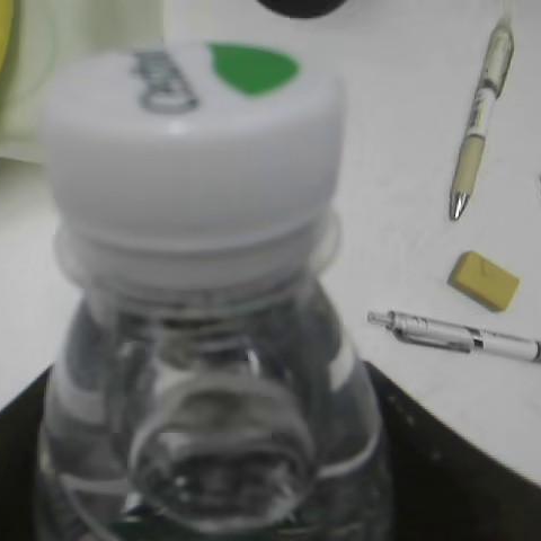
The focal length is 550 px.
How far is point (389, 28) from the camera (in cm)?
36.3
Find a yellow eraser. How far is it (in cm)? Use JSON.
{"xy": [486, 282], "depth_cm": 31.5}
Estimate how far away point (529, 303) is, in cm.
32.6
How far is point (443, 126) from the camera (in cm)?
34.9
